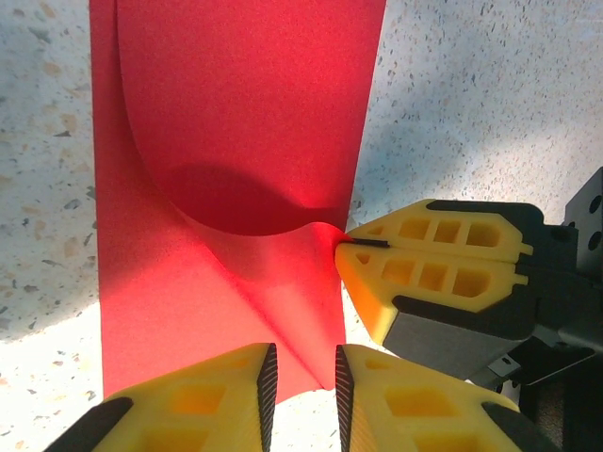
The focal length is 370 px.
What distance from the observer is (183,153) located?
105mm

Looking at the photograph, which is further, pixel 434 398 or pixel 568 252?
pixel 568 252

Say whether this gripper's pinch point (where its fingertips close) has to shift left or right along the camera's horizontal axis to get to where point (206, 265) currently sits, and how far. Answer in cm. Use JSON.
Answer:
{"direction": "left", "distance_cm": 3.2}

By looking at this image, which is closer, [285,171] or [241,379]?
[241,379]

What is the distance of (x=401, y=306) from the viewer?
117 millimetres

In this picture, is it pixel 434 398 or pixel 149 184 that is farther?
pixel 149 184

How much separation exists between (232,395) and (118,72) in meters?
0.078

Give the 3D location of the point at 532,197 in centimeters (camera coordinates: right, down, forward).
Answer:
(19.9, -2.4, 31.3)

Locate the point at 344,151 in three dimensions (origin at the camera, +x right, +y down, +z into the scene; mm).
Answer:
(17, -30, 147)

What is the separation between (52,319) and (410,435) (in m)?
0.092

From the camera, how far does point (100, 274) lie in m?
0.100

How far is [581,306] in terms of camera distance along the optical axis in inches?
3.91

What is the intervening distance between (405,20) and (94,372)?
0.169 m

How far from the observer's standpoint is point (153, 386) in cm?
6.6

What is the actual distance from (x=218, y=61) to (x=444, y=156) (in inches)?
5.48

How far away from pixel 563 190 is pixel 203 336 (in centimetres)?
39.3

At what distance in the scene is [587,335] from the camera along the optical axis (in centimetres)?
9.5

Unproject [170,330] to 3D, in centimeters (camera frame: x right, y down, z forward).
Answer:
(-4.3, 3.4, 11.9)

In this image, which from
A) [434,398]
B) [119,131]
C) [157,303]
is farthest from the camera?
[157,303]

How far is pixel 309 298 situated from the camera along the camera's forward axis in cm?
14.7

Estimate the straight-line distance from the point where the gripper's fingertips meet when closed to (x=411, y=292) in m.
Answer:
0.046

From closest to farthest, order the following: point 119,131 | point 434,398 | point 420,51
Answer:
point 434,398 → point 119,131 → point 420,51

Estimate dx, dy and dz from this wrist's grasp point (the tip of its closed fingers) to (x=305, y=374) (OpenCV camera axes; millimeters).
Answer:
(1, 37, 81)

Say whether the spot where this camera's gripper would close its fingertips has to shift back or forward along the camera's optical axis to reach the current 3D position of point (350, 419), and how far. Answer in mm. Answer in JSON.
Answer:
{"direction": "back", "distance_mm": 20}

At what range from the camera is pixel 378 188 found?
0.169 m

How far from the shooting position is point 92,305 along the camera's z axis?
101 millimetres

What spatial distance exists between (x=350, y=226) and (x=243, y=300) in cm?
5.9
